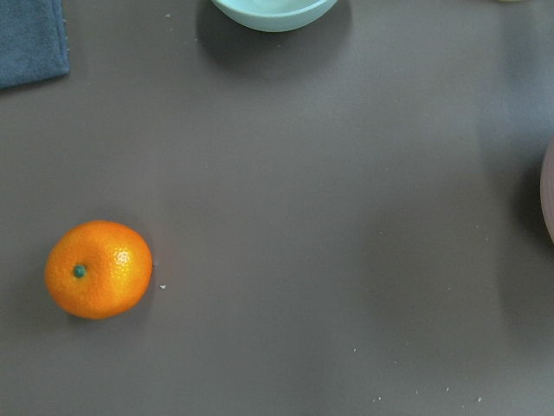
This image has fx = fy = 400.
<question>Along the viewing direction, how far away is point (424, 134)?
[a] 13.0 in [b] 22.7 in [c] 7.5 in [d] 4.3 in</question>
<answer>[a]</answer>
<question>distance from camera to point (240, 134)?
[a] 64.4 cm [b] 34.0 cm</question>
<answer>[b]</answer>
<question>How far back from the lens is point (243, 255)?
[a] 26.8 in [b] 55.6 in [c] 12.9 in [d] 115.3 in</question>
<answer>[c]</answer>
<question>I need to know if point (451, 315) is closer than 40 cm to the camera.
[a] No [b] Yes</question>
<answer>[b]</answer>
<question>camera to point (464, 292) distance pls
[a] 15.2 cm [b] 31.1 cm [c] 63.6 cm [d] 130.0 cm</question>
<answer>[b]</answer>
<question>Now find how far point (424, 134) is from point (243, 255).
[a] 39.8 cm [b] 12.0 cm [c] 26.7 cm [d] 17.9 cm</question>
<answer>[d]</answer>
